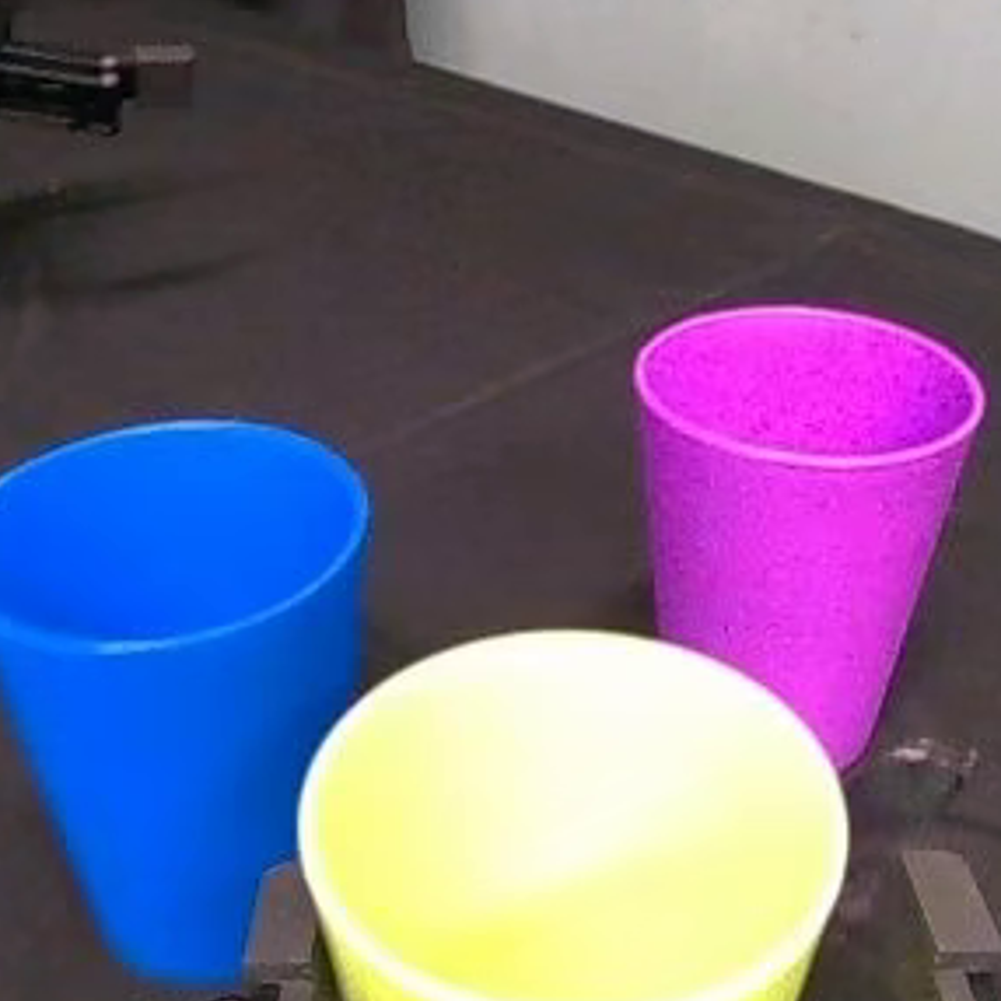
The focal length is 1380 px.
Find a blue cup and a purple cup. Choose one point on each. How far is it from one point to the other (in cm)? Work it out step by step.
Blue cup: pixel (159, 666), depth ≈ 18.5 cm
Purple cup: pixel (803, 512), depth ≈ 23.4 cm
Offset in the image plane ≈ 9.8 cm
Depth offset = 23.4 - 18.5 = 4.9 cm
Distance = sqrt(offset in the image plane^2 + depth offset^2) = sqrt(9.8^2 + 4.9^2) = 11.0 cm
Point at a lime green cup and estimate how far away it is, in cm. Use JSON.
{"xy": [568, 922], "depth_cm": 19.3}
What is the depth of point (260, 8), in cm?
99.1
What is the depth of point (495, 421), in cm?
41.0
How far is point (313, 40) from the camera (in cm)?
80.6
